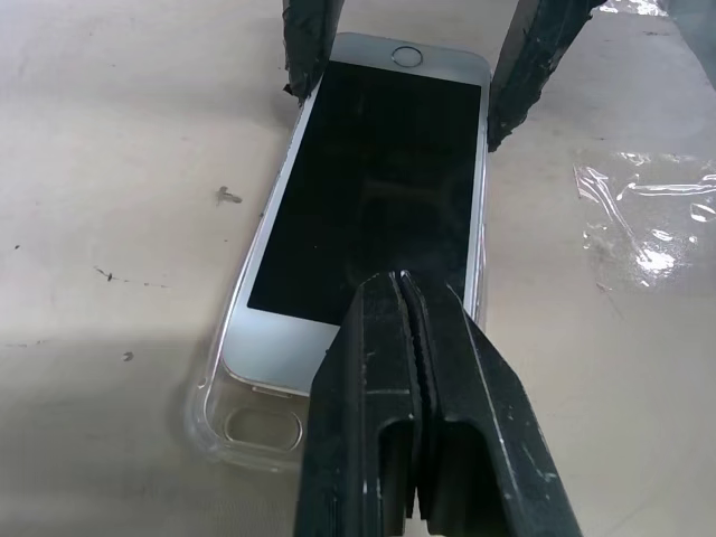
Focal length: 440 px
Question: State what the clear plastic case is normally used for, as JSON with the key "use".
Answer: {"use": "protecting a phone from scratches and knocks"}

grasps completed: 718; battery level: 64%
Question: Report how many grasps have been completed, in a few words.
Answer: 718 grasps

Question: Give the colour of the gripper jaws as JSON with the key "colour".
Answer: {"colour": "black"}

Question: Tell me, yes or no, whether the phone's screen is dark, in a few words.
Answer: Yes, it is dark.

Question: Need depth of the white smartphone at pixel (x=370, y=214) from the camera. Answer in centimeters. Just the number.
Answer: 11.4

